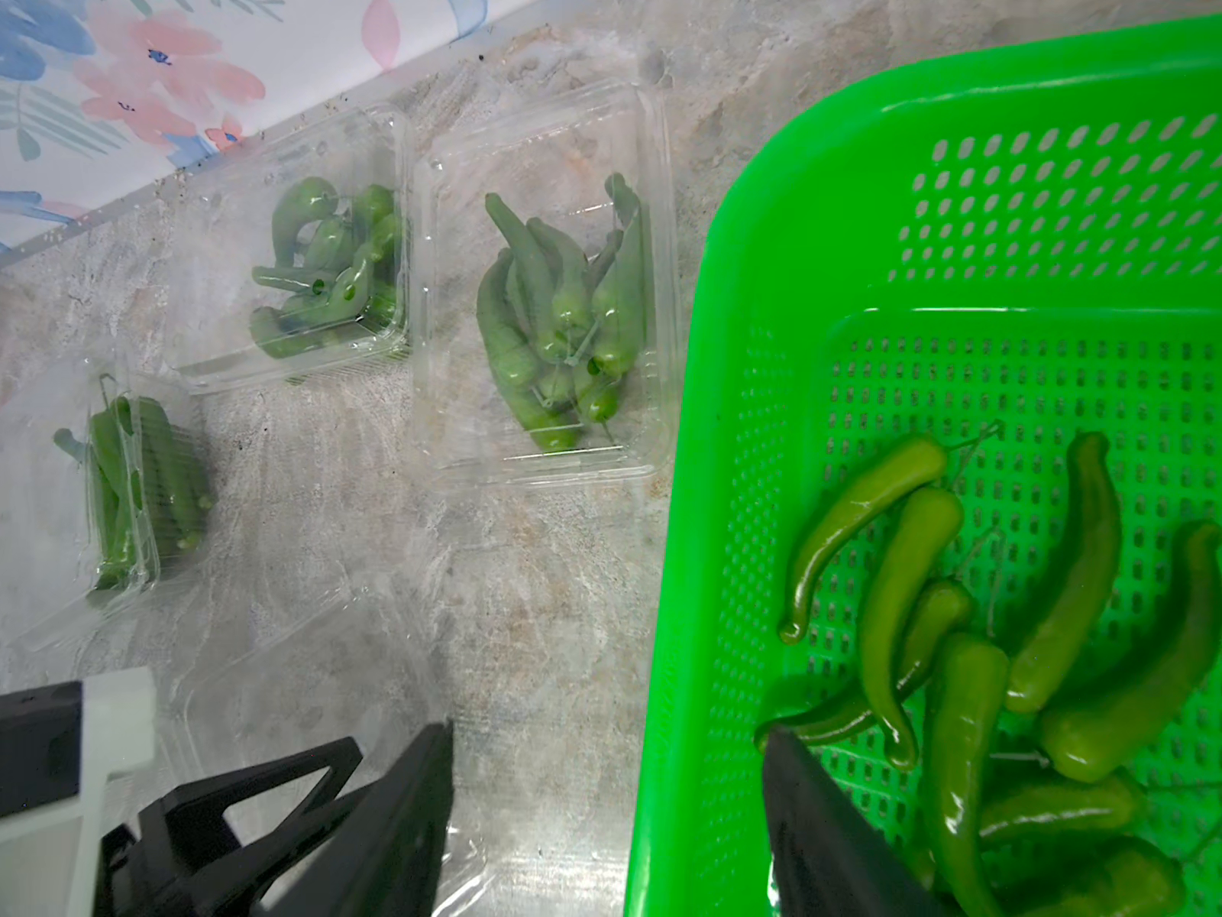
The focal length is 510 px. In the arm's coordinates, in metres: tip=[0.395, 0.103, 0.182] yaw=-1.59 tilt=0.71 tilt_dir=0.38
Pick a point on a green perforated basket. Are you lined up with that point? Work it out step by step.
Green perforated basket: pixel (1062, 237)
Where the gripper would land if lowered straight down: (696, 674)
Error right in the picture ≈ 0.131 m
Error up in the picture ≈ 0.144 m
Picture right, in the arm's axes = (cos(yaw), sin(yaw)) = (cos(-1.59), sin(-1.59)) = (-0.019, -1.000)
Picture up, in the arm's axes = (-sin(yaw), cos(yaw)) = (1.000, -0.019)
Move = error right × picture right + error up × picture up = 0.131 × (-0.019, -1.000) + 0.144 × (1.000, -0.019) = (0.142, -0.134) m
Target = tip + move = (0.395, 0.103) + (0.142, -0.134) = (0.537, -0.031) m
Distance to move = √(0.142² + (-0.134)²) = 0.195 m
Lined up (within 0.02 m)? 0.195 ≥ 0.02, so no
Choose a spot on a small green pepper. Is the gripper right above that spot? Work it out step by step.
Small green pepper: pixel (915, 463)
Where the gripper would land if lowered straight down: (696, 674)
Error right in the picture ≈ 0.079 m
Error up in the picture ≈ 0.070 m
Picture right, in the arm's axes = (cos(yaw), sin(yaw)) = (cos(-1.59), sin(-1.59)) = (-0.019, -1.000)
Picture up, in the arm's axes = (-sin(yaw), cos(yaw)) = (1.000, -0.019)
Move = error right × picture right + error up × picture up = 0.079 × (-0.019, -1.000) + 0.070 × (1.000, -0.019) = (0.068, -0.080) m
Target = tip + move = (0.395, 0.103) + (0.068, -0.080) = (0.463, 0.023) m
Distance to move = √(0.068² + (-0.080)²) = 0.105 m
Lined up (within 0.02 m)? 0.105 ≥ 0.02, so no
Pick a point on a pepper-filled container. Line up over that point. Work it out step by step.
Pepper-filled container: pixel (548, 319)
Where the gripper would land if lowered straight down: (696, 674)
Error right in the picture ≈ -0.080 m
Error up in the picture ≈ 0.141 m
Picture right, in the arm's axes = (cos(yaw), sin(yaw)) = (cos(-1.59), sin(-1.59)) = (-0.019, -1.000)
Picture up, in the arm's axes = (-sin(yaw), cos(yaw)) = (1.000, -0.019)
Move = error right × picture right + error up × picture up = -0.080 × (-0.019, -1.000) + 0.141 × (1.000, -0.019) = (0.143, 0.077) m
Target = tip + move = (0.395, 0.103) + (0.143, 0.077) = (0.538, 0.180) m
Distance to move = √(0.143² + 0.077²) = 0.162 m
Lined up to begin with (within 0.02 m)? 0.162 ≥ 0.02, so no
